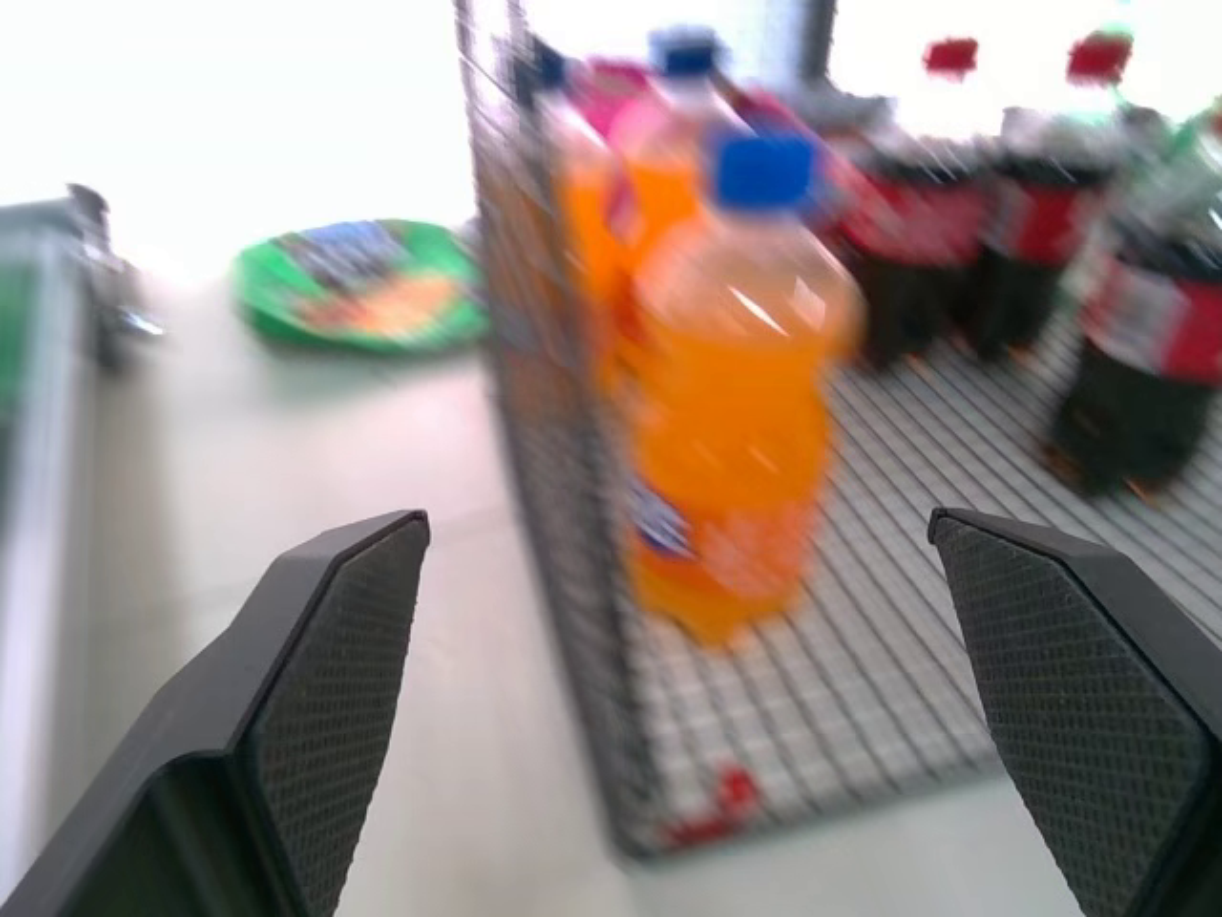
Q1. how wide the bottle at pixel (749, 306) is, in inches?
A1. 2.0in

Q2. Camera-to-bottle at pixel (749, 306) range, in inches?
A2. 7.6in

